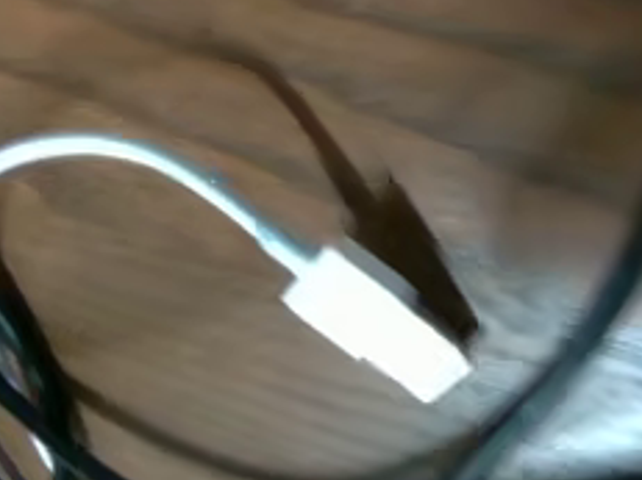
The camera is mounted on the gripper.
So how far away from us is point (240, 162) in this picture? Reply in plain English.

From the lens, point (240, 162) is about 5.8in away.

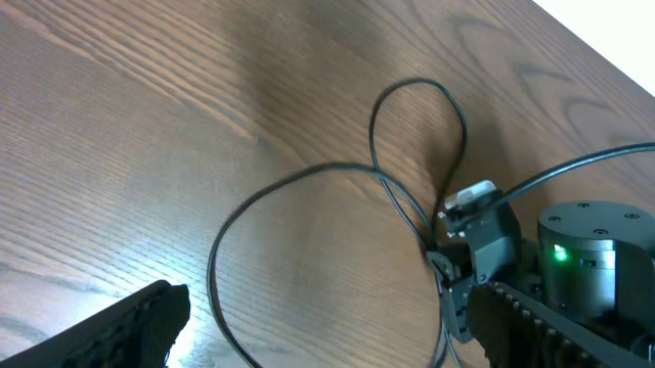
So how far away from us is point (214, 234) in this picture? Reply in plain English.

From the lens, point (214, 234) is about 12.9in away.

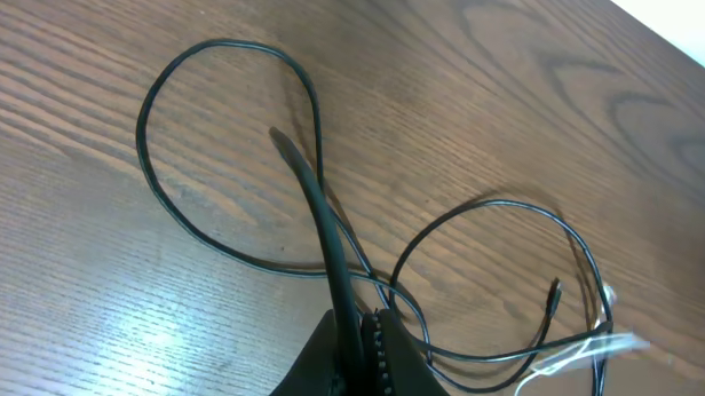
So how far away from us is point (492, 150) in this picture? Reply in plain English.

From the lens, point (492, 150) is about 13.7in away.

